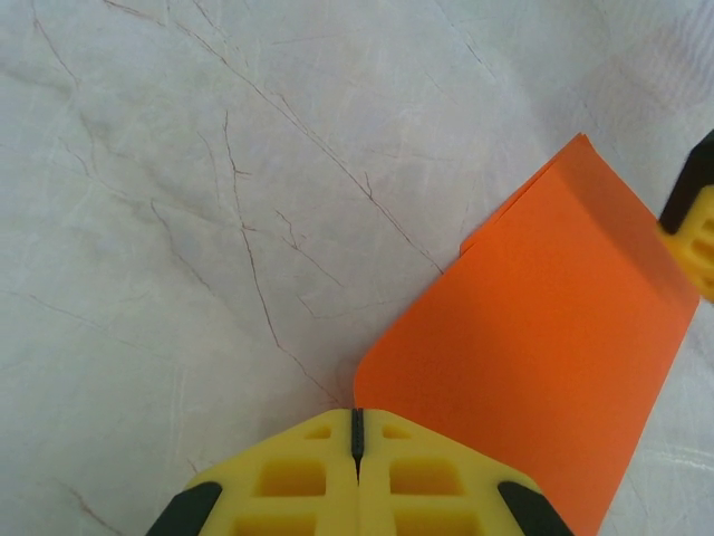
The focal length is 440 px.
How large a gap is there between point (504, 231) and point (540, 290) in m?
0.024

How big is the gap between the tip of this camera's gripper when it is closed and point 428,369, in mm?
38

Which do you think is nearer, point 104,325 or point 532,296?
point 104,325

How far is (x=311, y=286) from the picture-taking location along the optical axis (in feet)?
0.377

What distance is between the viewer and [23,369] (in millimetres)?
83

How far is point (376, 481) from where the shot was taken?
0.063 m

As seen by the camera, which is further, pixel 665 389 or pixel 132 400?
pixel 665 389

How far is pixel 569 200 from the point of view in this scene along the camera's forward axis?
6.74 inches

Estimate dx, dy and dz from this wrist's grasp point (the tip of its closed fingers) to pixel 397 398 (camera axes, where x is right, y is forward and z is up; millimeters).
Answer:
(11, 26, 0)

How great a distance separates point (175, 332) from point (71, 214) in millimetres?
33

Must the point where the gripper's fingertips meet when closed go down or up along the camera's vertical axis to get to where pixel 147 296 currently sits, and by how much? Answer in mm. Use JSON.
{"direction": "up", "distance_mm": 29}

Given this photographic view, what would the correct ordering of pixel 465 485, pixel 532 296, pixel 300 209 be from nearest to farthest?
pixel 465 485 → pixel 300 209 → pixel 532 296

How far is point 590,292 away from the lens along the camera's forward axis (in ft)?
0.540

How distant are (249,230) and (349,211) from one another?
3.0 cm

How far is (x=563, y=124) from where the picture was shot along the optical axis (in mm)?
184

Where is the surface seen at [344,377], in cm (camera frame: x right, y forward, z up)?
(-0.2, 11.5, -2.8)

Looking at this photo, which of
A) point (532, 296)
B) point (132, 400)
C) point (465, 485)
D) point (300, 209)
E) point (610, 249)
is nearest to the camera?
point (465, 485)

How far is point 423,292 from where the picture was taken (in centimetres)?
13.2

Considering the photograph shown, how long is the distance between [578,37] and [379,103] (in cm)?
13.0

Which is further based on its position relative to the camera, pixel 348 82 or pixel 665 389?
pixel 665 389

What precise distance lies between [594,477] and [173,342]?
145mm

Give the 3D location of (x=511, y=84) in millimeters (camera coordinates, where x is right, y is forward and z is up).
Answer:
(63, 172, 73)

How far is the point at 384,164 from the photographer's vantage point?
13.4 centimetres

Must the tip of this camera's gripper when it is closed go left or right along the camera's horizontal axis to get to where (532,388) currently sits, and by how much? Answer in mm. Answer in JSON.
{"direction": "right", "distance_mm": 57}

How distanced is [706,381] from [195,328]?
22.5cm

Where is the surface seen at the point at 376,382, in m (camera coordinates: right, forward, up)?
(0.007, 0.118, -0.030)

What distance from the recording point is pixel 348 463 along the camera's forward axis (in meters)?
0.068
